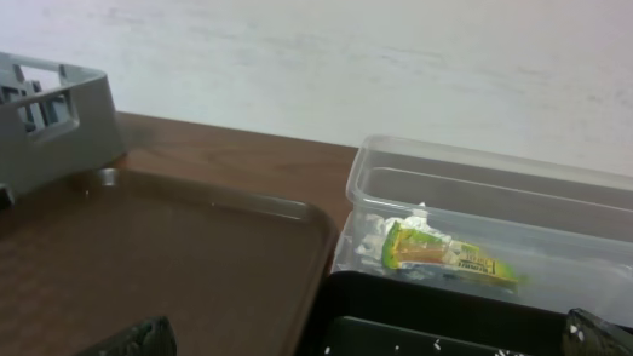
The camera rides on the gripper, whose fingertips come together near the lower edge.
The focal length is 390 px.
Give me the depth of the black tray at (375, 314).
about 31.3 cm

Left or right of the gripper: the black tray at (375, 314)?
right

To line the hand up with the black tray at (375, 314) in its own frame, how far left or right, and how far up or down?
1.2 cm right / 13.9 cm down

